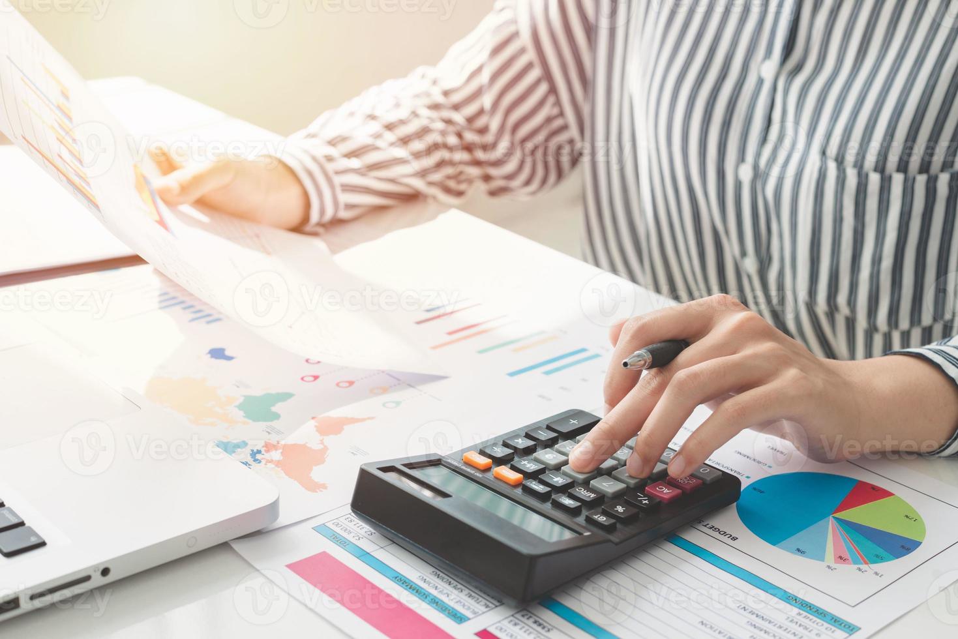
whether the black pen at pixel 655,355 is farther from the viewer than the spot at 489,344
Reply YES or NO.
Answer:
NO.
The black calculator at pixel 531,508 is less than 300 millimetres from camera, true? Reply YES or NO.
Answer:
NO.
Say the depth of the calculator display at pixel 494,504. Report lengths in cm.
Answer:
51.7
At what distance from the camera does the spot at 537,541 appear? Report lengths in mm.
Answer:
490
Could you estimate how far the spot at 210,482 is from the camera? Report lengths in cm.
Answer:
53.5
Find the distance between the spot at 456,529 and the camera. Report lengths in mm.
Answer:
501
